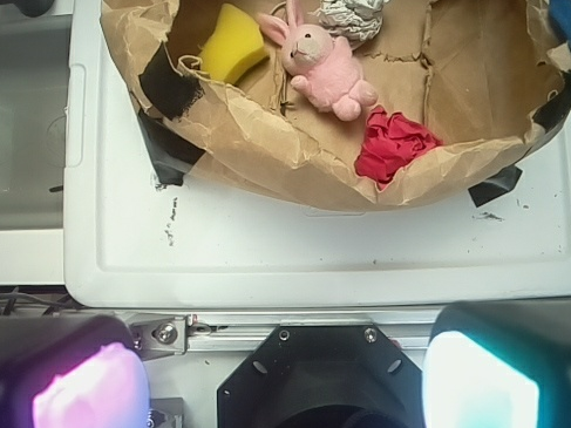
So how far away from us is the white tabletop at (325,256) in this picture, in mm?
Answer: 282mm
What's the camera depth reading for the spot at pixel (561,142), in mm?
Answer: 286mm
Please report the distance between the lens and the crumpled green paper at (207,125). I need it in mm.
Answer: I can't tell, because I don't see any crumpled green paper.
